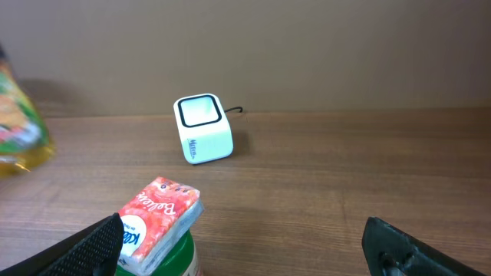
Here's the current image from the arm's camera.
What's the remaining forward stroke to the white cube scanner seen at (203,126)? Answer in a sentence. The white cube scanner seen at (203,126) is 0.329 m ahead.
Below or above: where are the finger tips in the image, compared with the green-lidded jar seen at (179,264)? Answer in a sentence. In the image, the finger tips are above the green-lidded jar seen at (179,264).
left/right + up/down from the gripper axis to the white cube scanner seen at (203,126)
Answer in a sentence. To line the gripper up with the white cube scanner seen at (203,126) in its own frame, it should move 0.071 m to the left and 0.092 m down.
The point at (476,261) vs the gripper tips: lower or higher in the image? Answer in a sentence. In the image, the point at (476,261) appears lower than the gripper tips.
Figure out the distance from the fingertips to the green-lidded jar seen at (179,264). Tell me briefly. roughly 0.126 m
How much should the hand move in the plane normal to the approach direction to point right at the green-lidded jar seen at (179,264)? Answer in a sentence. The sideways and vertical offset from the gripper's axis to the green-lidded jar seen at (179,264) is 0.049 m to the left and 0.099 m down.
